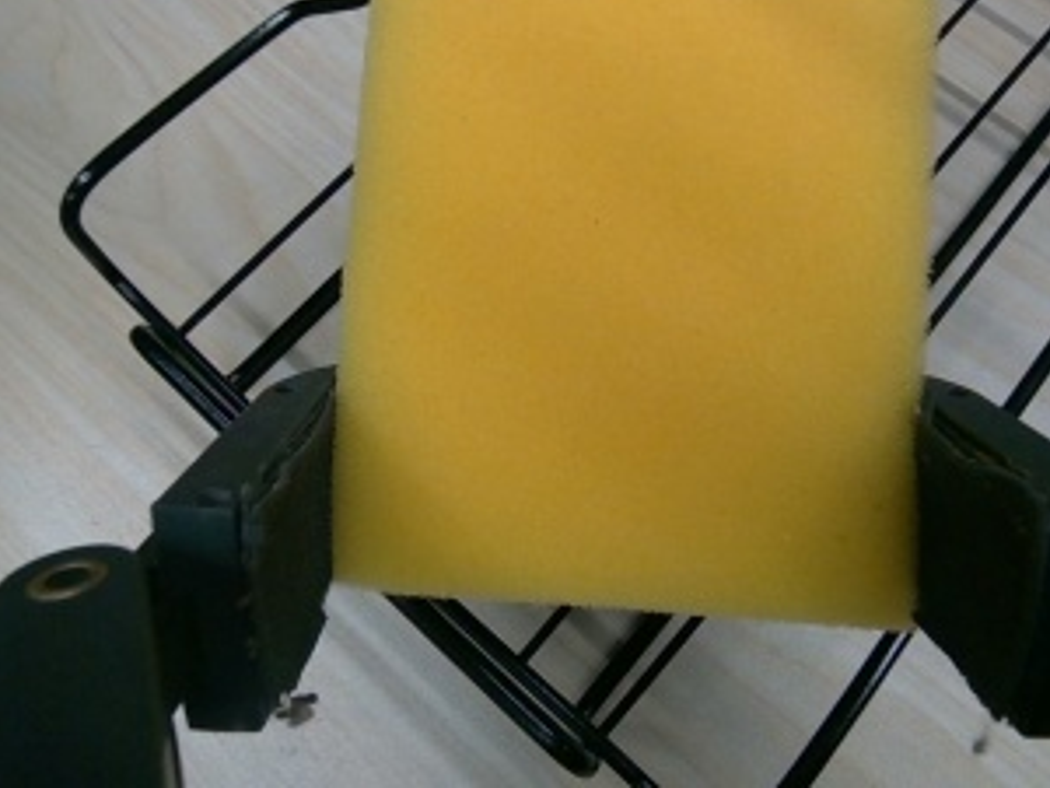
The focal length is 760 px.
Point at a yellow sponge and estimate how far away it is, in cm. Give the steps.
Location: (628, 390)
Endpoints: (350, 267), (921, 288)
Apparent span = √((921 - 350)² + (288 - 267)²) = 571 px
Actual span ≈ 6.6 cm
Distance from the camera = focal length · actual span / apparent span = 760 · 6.6 / 571 = 8.8 cm
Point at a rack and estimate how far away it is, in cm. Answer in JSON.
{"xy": [572, 726], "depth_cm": 11.5}
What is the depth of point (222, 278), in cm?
18.5
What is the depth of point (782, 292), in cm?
8.6
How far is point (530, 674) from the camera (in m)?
0.119
